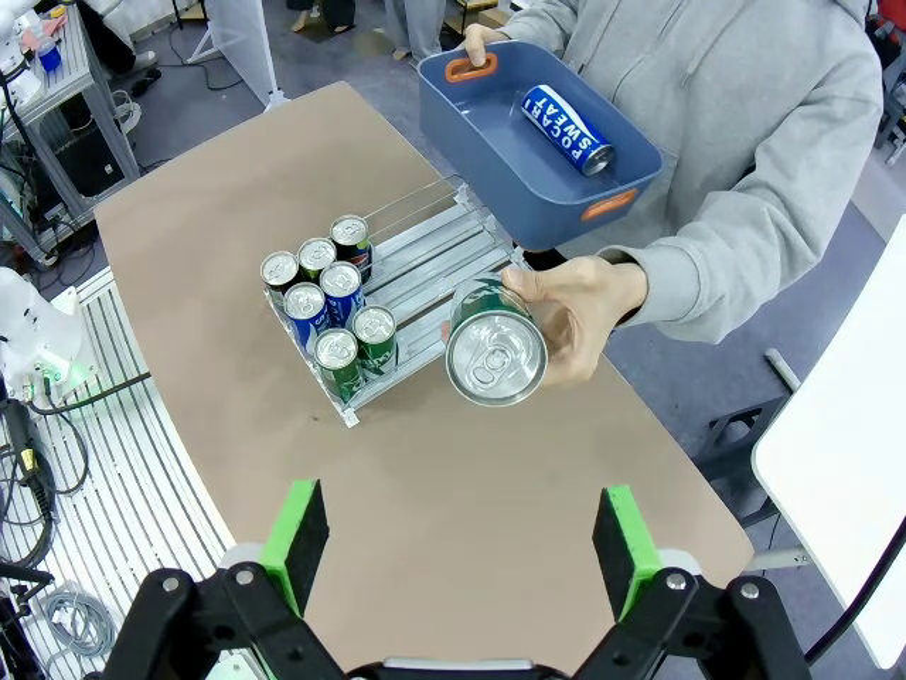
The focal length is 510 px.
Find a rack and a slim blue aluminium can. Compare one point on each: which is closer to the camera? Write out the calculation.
Rack: at (435, 237), depth ≈ 81.7 cm
Slim blue aluminium can: at (303, 301), depth ≈ 59.9 cm
Compare the depths: 59.9 < 81.7
Closer: slim blue aluminium can
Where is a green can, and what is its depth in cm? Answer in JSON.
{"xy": [334, 347], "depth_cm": 58.0}
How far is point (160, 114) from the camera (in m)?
2.082
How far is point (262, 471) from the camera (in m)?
0.652
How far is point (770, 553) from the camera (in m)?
0.889
